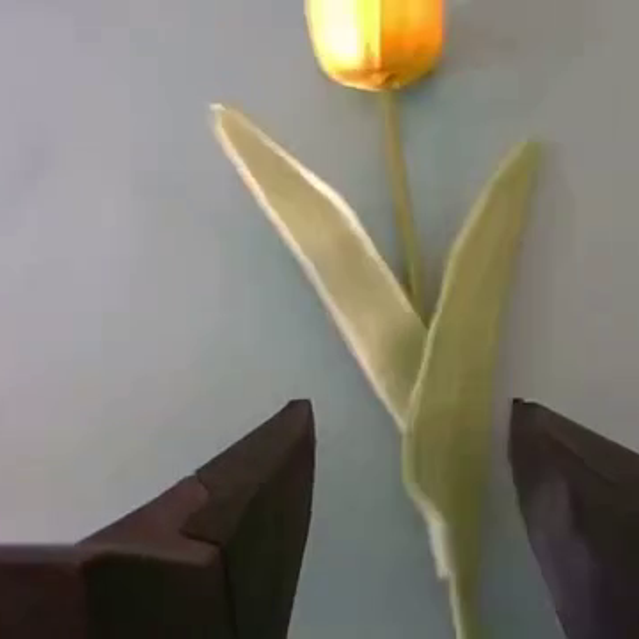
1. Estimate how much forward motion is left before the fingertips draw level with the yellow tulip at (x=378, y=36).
~5.9 centimetres
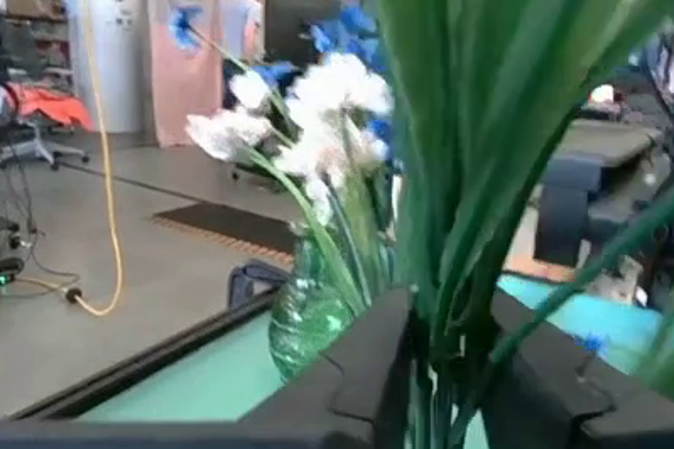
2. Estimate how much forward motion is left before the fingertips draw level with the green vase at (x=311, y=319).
~28.1 centimetres
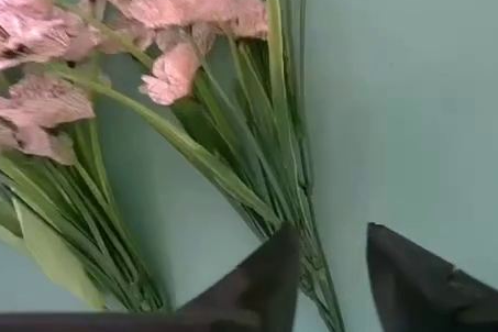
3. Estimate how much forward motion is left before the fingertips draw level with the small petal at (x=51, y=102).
~4.0 centimetres
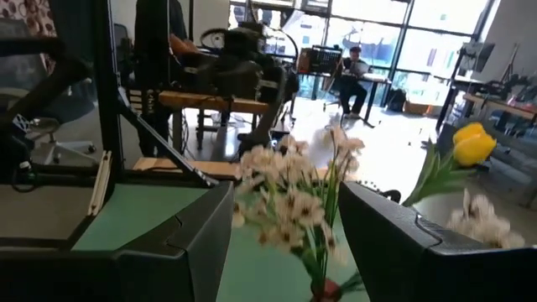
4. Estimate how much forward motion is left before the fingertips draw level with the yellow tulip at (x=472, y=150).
~26.5 centimetres
